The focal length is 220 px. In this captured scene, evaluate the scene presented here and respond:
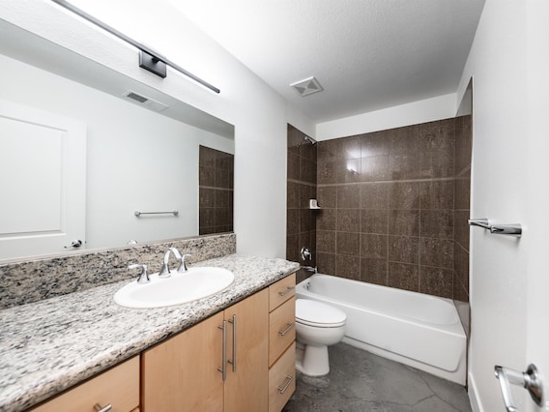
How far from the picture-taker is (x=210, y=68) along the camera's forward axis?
150 centimetres

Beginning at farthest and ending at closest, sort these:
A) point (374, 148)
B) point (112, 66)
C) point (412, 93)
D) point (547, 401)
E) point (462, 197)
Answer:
point (374, 148) > point (412, 93) > point (462, 197) > point (112, 66) > point (547, 401)

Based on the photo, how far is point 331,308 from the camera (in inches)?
71.0

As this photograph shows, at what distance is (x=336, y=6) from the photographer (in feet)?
4.06

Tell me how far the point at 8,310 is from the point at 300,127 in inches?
98.9

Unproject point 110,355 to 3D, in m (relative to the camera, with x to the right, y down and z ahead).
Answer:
(-0.39, 0.36, 0.53)

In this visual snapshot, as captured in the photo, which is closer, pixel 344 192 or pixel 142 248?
pixel 142 248

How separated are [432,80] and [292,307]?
220 centimetres

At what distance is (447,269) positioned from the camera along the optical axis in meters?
2.13

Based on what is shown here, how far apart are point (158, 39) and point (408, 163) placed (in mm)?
2369

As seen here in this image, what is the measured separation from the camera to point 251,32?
145 centimetres

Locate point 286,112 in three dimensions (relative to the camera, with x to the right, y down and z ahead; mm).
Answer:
(127, -975, 2314)

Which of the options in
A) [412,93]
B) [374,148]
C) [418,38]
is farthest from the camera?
[374,148]

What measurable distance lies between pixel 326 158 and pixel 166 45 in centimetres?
205

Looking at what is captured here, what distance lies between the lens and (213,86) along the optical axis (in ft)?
4.83

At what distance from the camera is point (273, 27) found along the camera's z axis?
1.40 m

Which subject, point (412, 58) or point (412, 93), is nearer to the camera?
point (412, 58)

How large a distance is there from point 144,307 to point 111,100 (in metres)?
0.97

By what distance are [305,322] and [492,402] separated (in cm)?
98

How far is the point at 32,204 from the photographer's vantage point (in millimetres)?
844

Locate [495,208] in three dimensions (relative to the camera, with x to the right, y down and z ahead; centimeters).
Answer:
(103, 1, 103)

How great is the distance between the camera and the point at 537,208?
447 millimetres

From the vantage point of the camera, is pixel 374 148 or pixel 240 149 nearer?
pixel 240 149
